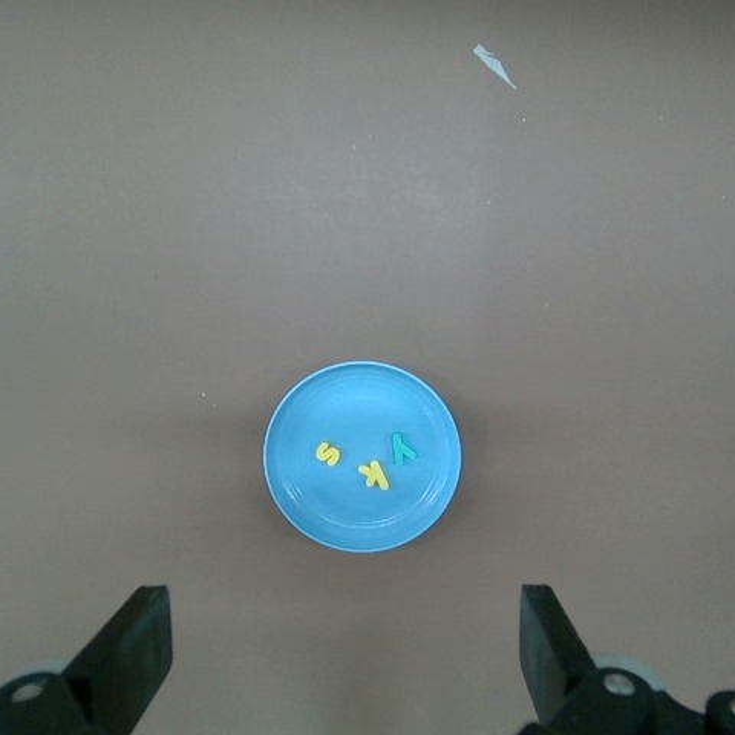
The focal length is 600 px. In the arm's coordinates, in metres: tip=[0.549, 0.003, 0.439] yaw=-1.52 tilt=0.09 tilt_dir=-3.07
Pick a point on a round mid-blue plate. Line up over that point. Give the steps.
Round mid-blue plate: at (360, 443)
Going straight down, the gripper lands at: (373, 362)
Error right in the picture ≈ -0.015 m
Error up in the picture ≈ -0.085 m
Picture right, in the arm's axes = (cos(yaw), sin(yaw)) = (cos(-1.52), sin(-1.52)) = (0.051, -0.999)
Picture up, in the arm's axes = (-sin(yaw), cos(yaw)) = (0.999, 0.051)
Move = error right * picture right + error up * picture up = -0.015 * (0.051, -0.999) + (-0.085) * (0.999, 0.051) = (-0.086, 0.011) m
Target = tip + move = (0.549, 0.003) + (-0.086, 0.011) = (0.463, 0.014) m
Length of the move = sqrt((-0.086)^2 + 0.011^2) = 0.087 m
Already lined up (within 0.02 m)? 0.087 >= 0.02, so no
